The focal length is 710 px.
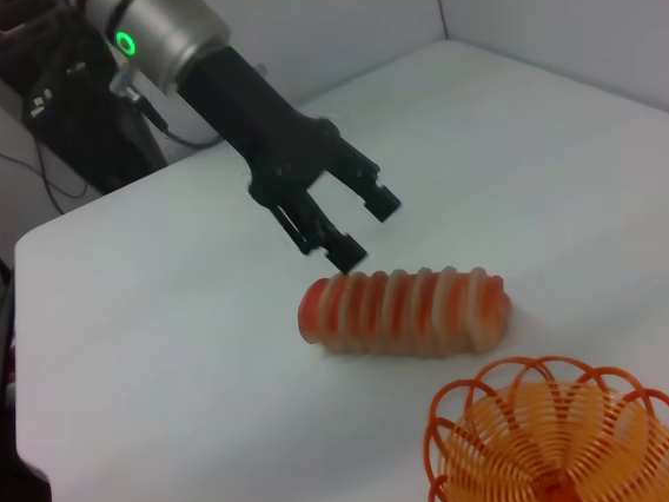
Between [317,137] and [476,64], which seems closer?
[317,137]

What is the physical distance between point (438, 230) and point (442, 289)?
14.0 centimetres

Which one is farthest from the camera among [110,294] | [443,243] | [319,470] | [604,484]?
[110,294]

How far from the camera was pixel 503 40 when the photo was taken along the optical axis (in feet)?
2.653

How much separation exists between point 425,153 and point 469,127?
5.5cm

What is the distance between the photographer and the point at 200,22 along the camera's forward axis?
1.251 feet

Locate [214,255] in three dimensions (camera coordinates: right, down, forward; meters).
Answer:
(-0.112, 0.004, 0.669)

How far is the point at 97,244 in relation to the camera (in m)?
0.769

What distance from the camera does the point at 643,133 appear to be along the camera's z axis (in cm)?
60.1

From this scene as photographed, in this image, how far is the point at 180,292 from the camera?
0.633m

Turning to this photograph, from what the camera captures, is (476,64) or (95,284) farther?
(476,64)

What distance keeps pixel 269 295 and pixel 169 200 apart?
0.275m

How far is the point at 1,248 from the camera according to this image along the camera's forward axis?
1698 mm

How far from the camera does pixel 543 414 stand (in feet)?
1.183

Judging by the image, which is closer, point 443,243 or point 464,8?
point 443,243

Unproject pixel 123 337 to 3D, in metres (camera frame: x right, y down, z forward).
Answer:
(-0.179, 0.073, 0.603)

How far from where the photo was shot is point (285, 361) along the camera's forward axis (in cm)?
51.0

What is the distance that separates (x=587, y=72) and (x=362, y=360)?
397mm

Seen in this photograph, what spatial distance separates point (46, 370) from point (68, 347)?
0.028 metres

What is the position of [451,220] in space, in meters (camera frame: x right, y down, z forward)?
(0.096, -0.025, 0.587)

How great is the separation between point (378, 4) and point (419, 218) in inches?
15.66

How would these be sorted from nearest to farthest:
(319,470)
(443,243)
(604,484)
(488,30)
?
(604,484)
(319,470)
(443,243)
(488,30)

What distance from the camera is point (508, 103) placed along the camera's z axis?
28.70 inches
